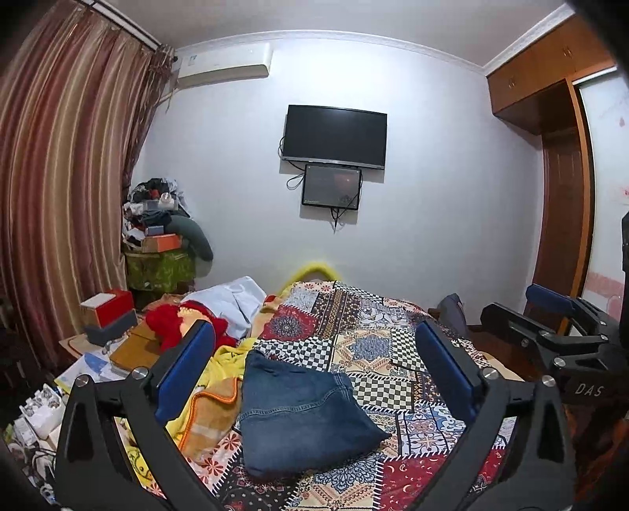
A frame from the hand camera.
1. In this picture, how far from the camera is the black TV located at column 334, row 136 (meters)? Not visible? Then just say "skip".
1.58m
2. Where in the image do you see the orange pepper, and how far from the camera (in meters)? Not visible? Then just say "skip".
skip
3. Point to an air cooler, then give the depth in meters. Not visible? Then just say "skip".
column 224, row 65, 1.42m
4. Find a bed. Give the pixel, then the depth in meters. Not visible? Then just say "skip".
column 393, row 354, 0.61m
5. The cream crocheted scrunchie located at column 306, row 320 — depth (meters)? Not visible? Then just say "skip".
skip
